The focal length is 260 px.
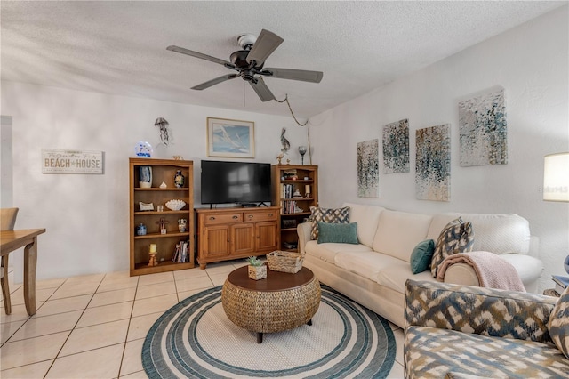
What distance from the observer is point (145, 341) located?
1977 millimetres

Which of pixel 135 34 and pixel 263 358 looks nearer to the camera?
pixel 263 358

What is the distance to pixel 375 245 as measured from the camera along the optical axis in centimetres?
293

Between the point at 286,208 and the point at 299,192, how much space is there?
17.1 inches

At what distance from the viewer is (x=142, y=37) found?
2264 millimetres

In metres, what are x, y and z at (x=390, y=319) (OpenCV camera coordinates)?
(0.89, 1.09, 2.16)

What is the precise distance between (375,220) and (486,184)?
1.14 meters

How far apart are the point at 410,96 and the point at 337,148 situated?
56.3 inches

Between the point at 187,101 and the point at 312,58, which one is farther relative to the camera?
the point at 187,101

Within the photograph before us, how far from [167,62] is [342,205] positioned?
286cm

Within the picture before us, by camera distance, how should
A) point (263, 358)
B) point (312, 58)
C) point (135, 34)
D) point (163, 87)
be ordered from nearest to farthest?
point (263, 358) < point (135, 34) < point (312, 58) < point (163, 87)

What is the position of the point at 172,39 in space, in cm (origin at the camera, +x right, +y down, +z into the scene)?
(-99, -133, 230)

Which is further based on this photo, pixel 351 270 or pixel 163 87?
pixel 163 87

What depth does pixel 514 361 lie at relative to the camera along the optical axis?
1.00 m

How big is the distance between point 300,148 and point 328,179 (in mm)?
788

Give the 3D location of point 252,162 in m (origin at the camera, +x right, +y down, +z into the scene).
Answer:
(-0.56, -0.46, 4.42)

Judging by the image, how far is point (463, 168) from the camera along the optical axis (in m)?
2.52

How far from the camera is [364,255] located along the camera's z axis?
102 inches

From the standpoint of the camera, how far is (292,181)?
4527 millimetres

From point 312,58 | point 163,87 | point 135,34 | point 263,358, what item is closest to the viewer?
point 263,358

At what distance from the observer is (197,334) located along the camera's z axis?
6.79 ft

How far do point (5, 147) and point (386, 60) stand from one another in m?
5.45

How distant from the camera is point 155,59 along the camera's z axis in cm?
263
